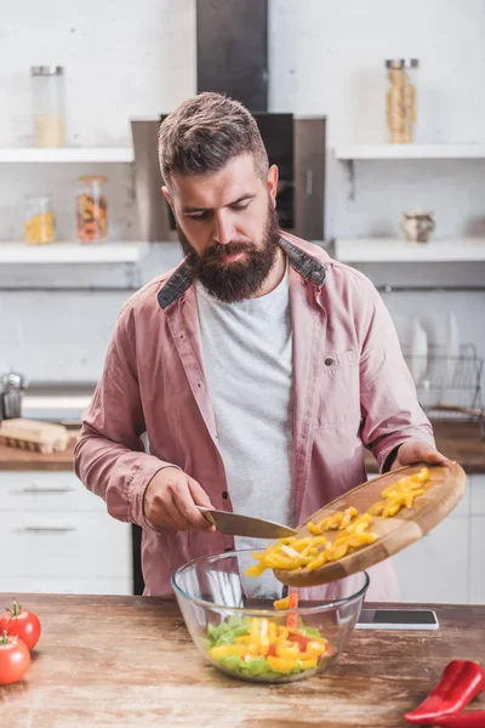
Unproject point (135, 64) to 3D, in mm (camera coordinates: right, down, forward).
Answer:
(-386, -1076, 3646)

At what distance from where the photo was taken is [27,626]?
5.24 feet

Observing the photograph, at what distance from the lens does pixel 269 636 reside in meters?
1.45

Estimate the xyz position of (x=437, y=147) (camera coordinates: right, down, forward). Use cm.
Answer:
(64, -71, 331)

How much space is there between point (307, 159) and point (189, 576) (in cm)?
211

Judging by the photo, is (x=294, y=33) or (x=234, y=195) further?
(x=294, y=33)

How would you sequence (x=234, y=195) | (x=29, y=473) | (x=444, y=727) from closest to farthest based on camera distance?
(x=444, y=727), (x=234, y=195), (x=29, y=473)

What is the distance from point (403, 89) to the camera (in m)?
3.39

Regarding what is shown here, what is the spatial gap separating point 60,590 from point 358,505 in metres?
1.92

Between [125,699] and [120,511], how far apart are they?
448mm

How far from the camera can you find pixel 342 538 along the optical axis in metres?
1.49

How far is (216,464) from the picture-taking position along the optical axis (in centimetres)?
194

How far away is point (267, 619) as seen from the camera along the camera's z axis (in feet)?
4.73

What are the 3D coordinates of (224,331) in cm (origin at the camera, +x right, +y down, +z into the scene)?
(-3, -6, 199)

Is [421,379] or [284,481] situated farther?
[421,379]

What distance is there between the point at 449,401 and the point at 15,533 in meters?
1.58

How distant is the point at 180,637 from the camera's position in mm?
1657

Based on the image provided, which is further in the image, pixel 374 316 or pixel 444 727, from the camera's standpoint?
pixel 374 316

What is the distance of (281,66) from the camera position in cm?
360

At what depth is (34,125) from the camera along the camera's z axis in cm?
355

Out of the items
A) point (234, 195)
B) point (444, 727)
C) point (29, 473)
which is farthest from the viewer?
point (29, 473)

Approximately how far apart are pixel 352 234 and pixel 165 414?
1.91 meters

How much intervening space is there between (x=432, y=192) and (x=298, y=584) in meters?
2.48
